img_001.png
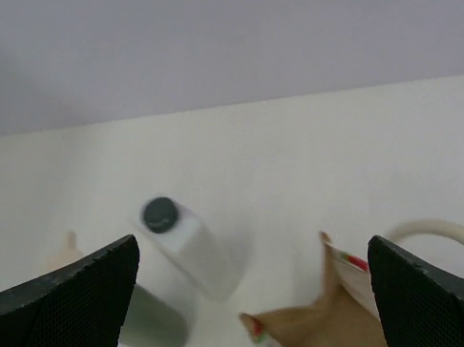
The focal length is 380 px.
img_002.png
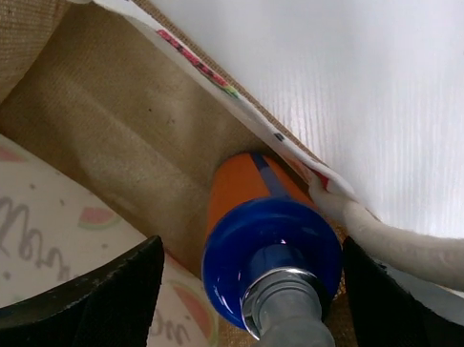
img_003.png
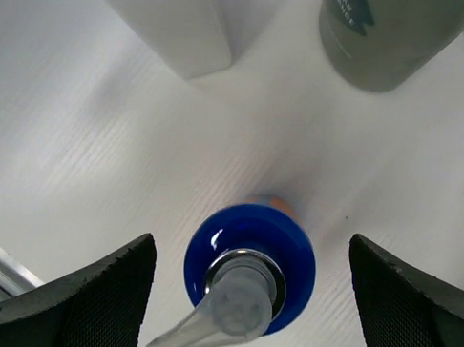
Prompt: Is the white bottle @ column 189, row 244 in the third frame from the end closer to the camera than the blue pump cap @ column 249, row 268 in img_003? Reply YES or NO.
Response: NO

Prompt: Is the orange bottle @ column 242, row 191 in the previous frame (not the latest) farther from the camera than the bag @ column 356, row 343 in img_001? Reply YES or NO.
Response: NO

